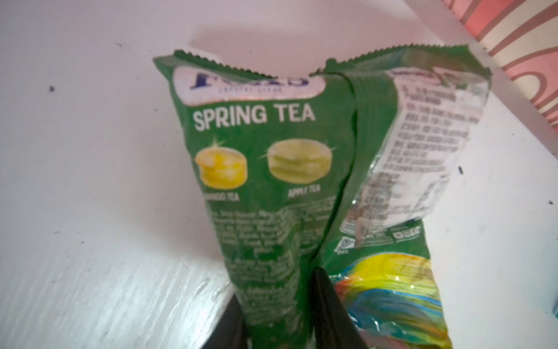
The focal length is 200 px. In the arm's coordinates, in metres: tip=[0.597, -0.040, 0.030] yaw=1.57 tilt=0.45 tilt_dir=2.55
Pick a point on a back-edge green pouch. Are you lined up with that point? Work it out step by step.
Back-edge green pouch: pixel (421, 89)
Going straight down, the gripper lands at: (272, 268)
Gap right in the image ≈ 0.036 m
Gap up in the image ≈ 0.078 m
Image right, in the arm's axes = (cos(yaw), sin(yaw)) = (cos(1.57), sin(1.57)) = (0.001, 1.000)
Image up, in the arm's axes = (-sin(yaw), cos(yaw)) = (-1.000, 0.001)
Move = gap right * image right + gap up * image up = 0.036 * (0.001, 1.000) + 0.078 * (-1.000, 0.001) = (-0.078, 0.036) m
Target = tip + move = (0.597, -0.040) + (-0.078, 0.036) = (0.519, -0.004) m
Distance to move = sqrt((-0.078)^2 + 0.036^2) = 0.086 m
Lined up (within 0.02 m)? 0.086 >= 0.02, so no
